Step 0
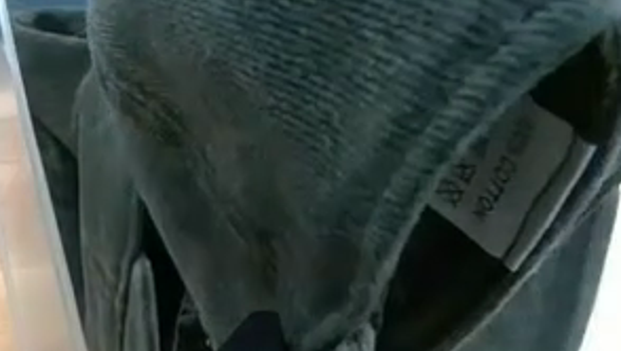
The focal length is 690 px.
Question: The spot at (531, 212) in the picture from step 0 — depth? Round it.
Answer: 0.10 m.

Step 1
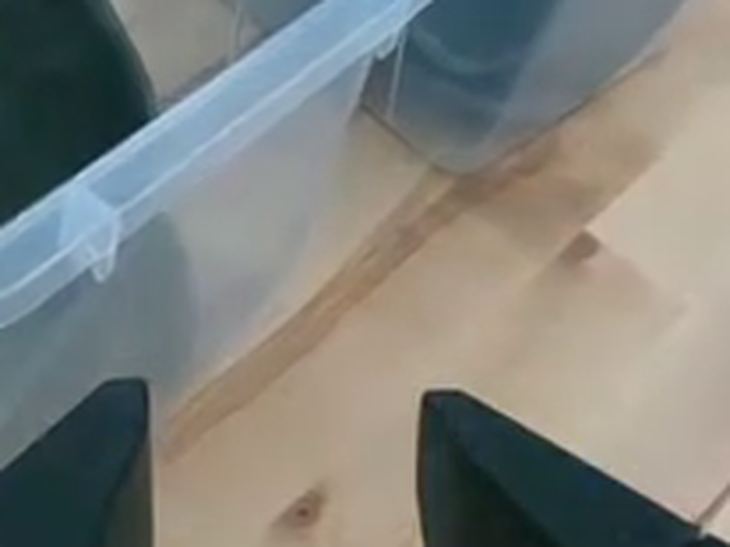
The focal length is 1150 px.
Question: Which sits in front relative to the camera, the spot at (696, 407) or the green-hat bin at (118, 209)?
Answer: The green-hat bin at (118, 209).

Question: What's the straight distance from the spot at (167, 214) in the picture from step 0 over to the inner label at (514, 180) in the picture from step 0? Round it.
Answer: 0.05 m.

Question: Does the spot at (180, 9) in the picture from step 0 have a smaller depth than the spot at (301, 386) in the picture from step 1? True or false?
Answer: True.

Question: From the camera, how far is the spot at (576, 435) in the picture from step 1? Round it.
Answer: 0.36 m.

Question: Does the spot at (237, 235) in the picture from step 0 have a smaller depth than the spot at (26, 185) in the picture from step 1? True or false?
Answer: True.

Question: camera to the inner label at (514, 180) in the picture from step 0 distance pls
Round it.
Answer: 0.10 m.

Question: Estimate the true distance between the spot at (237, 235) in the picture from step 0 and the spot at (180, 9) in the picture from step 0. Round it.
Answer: 0.03 m.

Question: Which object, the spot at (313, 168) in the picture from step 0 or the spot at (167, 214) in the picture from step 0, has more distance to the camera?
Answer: The spot at (167, 214) in the picture from step 0.

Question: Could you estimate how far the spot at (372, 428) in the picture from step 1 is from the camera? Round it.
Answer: 0.35 m.

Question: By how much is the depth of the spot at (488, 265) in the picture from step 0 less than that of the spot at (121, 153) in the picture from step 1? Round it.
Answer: 0.09 m.

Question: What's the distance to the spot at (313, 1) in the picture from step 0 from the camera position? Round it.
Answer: 0.09 m.

